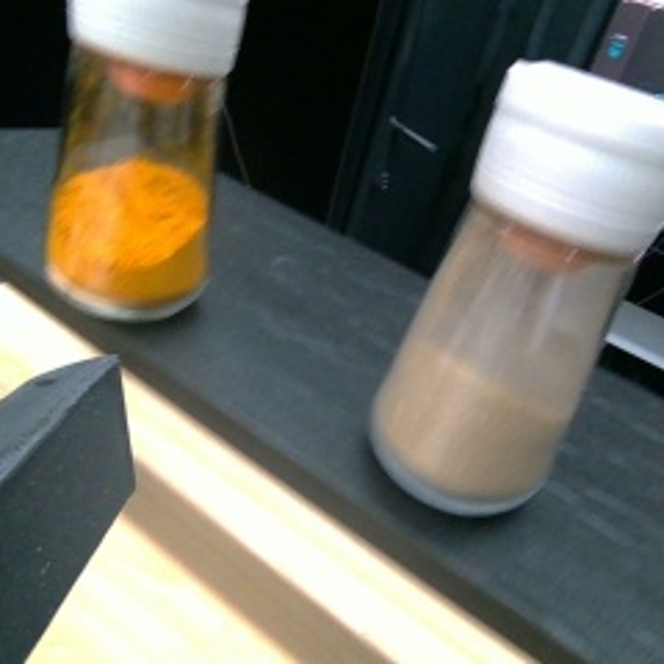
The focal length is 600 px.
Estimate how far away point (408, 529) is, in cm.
16.3
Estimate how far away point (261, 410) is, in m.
0.187
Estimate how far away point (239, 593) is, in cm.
32.4
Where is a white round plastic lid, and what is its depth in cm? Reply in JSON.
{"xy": [178, 34], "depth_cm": 16.4}
